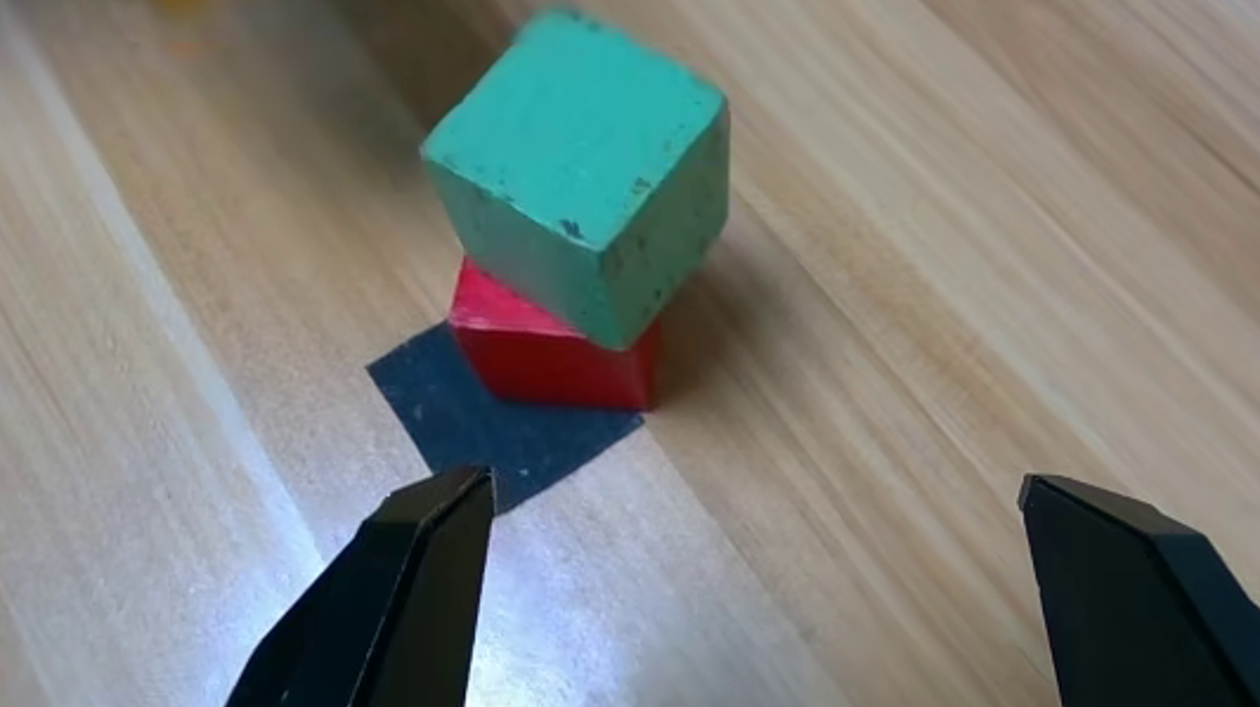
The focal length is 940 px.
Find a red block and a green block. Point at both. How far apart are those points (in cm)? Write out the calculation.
Red block: at (521, 351), depth: about 20.0 cm
Green block: at (580, 169), depth: about 16.1 cm
Gap in the image plane: about 3.2 cm
Depth gap = 20.0 - 16.1 = 3.9 cm
Straight-line distance = sqrt(gap in the image plane^2 + depth gap^2) = sqrt(3.2^2 + 3.9^2) = 5.0 cm
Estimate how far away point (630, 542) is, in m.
0.215
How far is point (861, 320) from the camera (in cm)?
23.0
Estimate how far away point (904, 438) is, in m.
0.219
